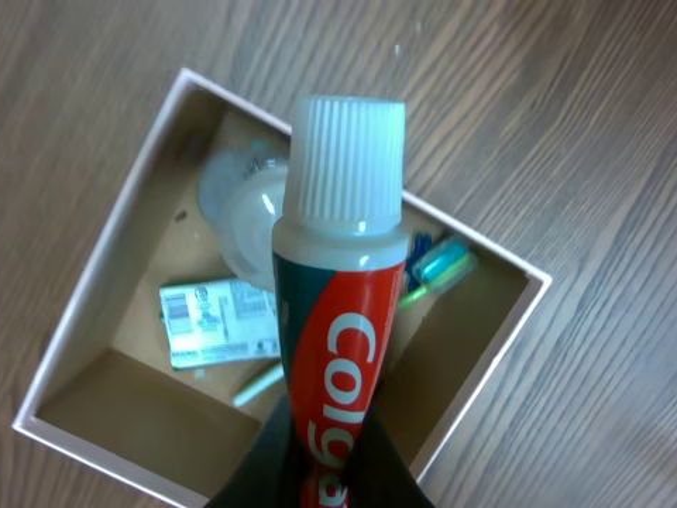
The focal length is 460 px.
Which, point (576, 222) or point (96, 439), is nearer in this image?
point (96, 439)

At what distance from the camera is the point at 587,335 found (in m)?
0.327

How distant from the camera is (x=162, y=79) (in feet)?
0.920

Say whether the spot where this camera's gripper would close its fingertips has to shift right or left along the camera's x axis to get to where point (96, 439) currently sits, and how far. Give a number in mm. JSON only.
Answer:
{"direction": "left", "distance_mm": 119}

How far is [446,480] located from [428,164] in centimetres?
23.3

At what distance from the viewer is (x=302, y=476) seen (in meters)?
0.078

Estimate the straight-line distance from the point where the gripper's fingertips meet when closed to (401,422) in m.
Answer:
0.189

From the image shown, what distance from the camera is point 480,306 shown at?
0.254m

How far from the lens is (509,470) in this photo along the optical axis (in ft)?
1.131

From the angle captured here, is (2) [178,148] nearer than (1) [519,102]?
Yes

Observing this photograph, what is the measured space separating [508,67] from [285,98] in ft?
0.462

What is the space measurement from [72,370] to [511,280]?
0.242 metres

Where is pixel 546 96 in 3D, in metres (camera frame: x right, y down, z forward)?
(0.132, -0.100, 0.294)

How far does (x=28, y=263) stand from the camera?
301 mm

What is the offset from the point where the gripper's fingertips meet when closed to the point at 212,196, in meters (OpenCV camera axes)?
(-0.050, -0.059, 0.102)

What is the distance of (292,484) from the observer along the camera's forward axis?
2.73 inches

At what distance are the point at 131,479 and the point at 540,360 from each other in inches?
10.67

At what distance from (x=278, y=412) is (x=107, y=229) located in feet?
0.522

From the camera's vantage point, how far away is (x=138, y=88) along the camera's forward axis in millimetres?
281

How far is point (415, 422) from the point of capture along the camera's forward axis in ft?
0.827

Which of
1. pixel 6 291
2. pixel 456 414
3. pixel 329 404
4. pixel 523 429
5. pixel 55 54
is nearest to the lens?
pixel 329 404

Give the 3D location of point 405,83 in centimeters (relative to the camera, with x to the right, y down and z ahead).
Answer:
(4.2, -10.6, 28.9)

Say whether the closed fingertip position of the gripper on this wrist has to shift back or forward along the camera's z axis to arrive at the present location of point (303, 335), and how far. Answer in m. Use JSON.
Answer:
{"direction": "back", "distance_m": 0.027}

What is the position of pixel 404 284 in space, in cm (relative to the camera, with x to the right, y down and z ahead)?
(4.3, 2.0, 30.8)

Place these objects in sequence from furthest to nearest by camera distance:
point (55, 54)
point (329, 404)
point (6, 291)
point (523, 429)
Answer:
point (523, 429) → point (6, 291) → point (55, 54) → point (329, 404)

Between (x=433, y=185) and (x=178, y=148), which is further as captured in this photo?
(x=433, y=185)

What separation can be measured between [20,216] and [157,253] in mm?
94
